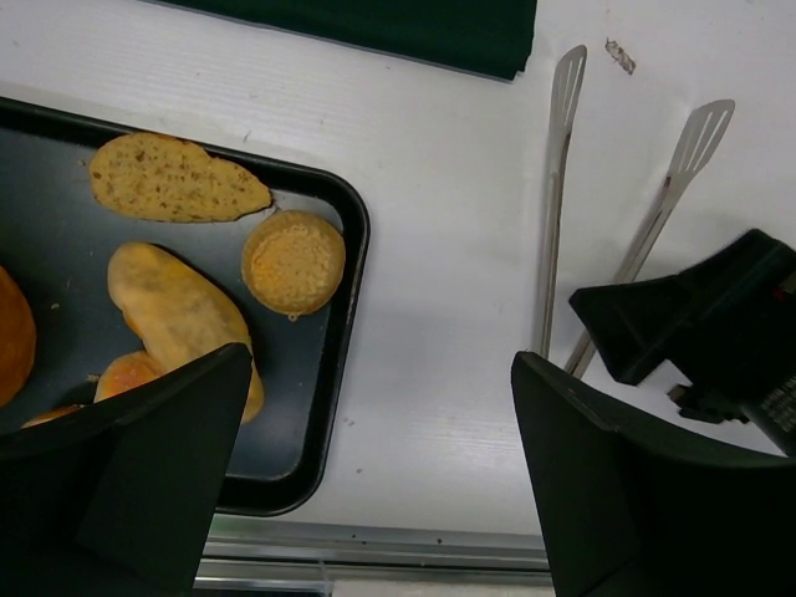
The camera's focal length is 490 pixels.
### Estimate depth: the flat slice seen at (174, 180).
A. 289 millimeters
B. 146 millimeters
A.

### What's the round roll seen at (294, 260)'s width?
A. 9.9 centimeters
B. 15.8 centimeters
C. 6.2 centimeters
C.

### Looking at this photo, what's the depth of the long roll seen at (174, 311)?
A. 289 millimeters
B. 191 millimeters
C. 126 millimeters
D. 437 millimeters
A.

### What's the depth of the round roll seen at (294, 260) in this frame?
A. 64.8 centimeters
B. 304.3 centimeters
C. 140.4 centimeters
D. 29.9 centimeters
D.

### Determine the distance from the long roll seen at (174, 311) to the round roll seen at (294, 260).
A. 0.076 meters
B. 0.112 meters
A.

